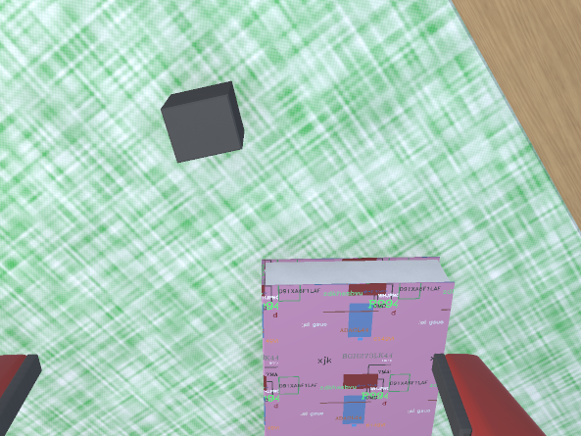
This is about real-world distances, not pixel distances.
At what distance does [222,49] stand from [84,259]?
175mm

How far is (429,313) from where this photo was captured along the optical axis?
1.224 ft

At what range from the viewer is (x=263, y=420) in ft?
1.492

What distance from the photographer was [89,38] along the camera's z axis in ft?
1.060

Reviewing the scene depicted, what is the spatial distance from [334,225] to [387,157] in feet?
0.195

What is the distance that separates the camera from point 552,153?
1287mm

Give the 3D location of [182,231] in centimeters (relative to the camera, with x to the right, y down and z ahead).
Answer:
(-7.4, 0.9, 37.9)

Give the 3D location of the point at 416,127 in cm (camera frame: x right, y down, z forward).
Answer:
(8.1, -5.8, 35.5)

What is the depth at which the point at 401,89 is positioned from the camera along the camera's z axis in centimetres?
34.4

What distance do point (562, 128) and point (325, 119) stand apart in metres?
1.101

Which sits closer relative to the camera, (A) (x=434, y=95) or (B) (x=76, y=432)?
(A) (x=434, y=95)

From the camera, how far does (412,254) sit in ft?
1.292

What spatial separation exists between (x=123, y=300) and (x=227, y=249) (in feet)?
0.286

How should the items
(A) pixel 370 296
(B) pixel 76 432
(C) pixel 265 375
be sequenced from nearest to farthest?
(A) pixel 370 296 < (C) pixel 265 375 < (B) pixel 76 432

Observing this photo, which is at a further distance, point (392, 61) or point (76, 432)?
point (76, 432)

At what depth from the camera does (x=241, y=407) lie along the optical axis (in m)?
0.448

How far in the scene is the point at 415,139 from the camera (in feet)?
1.174
